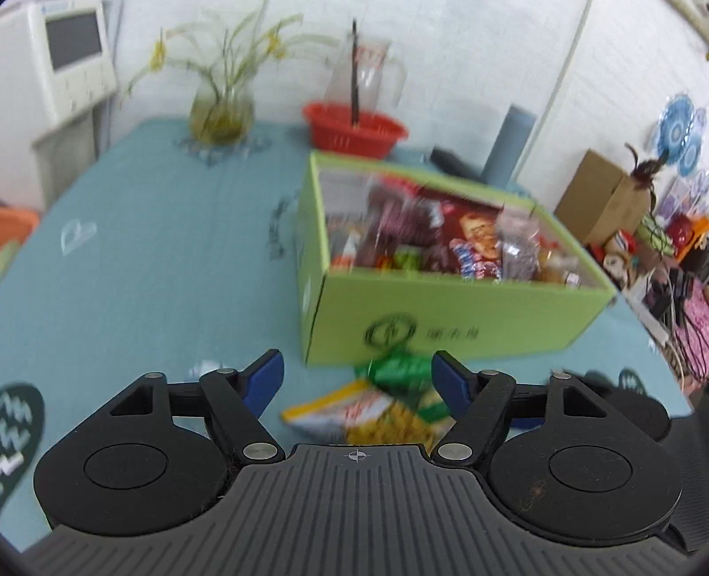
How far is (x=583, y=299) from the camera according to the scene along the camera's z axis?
0.773ft

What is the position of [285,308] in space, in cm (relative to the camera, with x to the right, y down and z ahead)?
(-6.0, 2.3, 25.5)

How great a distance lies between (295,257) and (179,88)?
47.3cm

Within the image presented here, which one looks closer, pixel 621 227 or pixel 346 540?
pixel 346 540

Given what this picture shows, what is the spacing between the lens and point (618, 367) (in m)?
0.31

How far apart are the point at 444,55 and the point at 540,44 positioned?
248mm

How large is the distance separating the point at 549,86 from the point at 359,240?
2.322 feet

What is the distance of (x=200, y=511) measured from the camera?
1.63 inches

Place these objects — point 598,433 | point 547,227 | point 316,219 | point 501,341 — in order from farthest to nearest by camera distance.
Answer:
point 547,227
point 501,341
point 316,219
point 598,433

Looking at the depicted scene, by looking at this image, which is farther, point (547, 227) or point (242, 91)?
point (242, 91)

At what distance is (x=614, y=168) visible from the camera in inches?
25.49

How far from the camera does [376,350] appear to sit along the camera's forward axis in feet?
0.73

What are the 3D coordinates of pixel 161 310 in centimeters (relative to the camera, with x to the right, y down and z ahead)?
(-15.1, 2.4, 21.7)

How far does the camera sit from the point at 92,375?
0.16 m

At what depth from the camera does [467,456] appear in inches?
2.33

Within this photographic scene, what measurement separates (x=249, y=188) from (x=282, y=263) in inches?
5.63

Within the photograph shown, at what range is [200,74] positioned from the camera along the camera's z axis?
380 mm

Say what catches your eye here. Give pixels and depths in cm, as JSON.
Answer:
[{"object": "yellow chip bag", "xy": [349, 412], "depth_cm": 16.8}, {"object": "red basket", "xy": [356, 131], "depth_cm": 45.5}, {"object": "green packet", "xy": [399, 370], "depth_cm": 19.4}, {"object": "bench", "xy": [133, 274], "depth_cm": 23.1}, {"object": "green box", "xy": [444, 311], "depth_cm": 20.4}]
